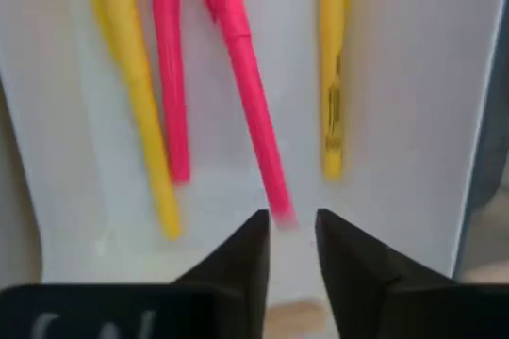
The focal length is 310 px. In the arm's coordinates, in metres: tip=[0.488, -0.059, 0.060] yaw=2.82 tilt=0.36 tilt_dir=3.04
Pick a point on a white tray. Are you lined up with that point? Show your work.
White tray: at (416, 112)
Where the gripper would land: (251, 183)
Gap right in the image ≈ 0.045 m
Gap up in the image ≈ 0.039 m
Image right, in the arm's axes = (cos(yaw), sin(yaw)) = (cos(2.82), sin(2.82)) = (-0.949, 0.316)
Image up, in the arm's axes = (-sin(yaw), cos(yaw)) = (-0.316, -0.949)
Move = gap right · image right + gap up · image up = 0.045 · (-0.949, 0.316) + 0.039 · (-0.316, -0.949) = (-0.055, -0.023) m
Target = tip + move = (0.488, -0.059) + (-0.055, -0.023) = (0.433, -0.082) m
Length of the move = √((-0.055)² + (-0.023)²) = 0.060 m
Lined up (within 0.02 m)? 0.060 ≥ 0.02, so no
